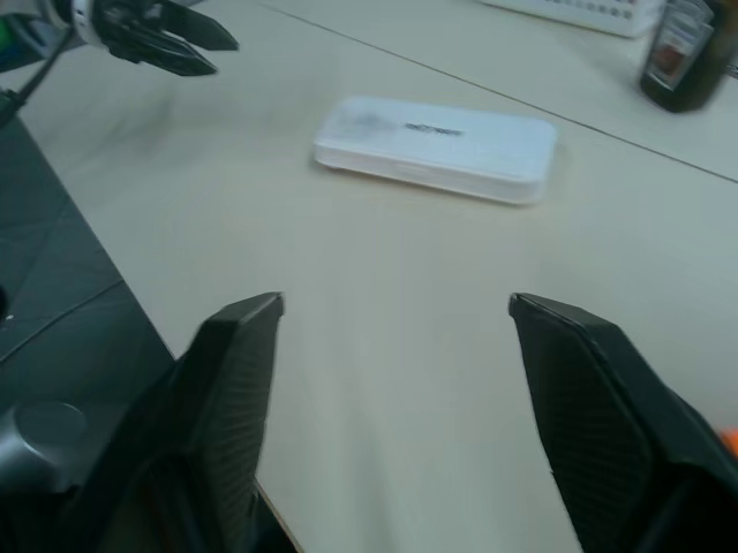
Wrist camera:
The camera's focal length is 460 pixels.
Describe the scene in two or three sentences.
A pale tabletop fills most of the view, with a few items resting on it and a dark floor visible to the left. Two black gripper fingers reach in from the bottom, and part of another robotic gripper shows at the top left.
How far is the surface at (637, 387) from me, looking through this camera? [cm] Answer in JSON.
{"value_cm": 6.1}
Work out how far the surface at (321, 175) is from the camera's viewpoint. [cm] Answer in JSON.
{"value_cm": 37.4}
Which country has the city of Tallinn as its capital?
Estonia
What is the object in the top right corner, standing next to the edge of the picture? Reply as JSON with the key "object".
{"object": "dark bottle with a label"}
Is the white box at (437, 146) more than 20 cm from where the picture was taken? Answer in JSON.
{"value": true}
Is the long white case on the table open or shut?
The long white case is shut.
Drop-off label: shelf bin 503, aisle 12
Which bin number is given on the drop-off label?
Bin 503
